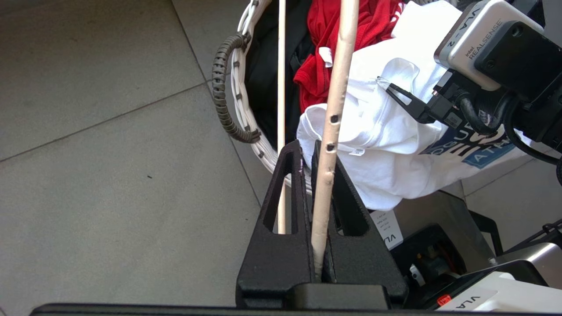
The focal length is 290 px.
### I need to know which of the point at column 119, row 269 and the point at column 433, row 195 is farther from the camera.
point at column 119, row 269

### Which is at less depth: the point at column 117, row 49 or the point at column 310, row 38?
point at column 310, row 38

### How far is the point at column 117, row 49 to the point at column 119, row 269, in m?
0.490

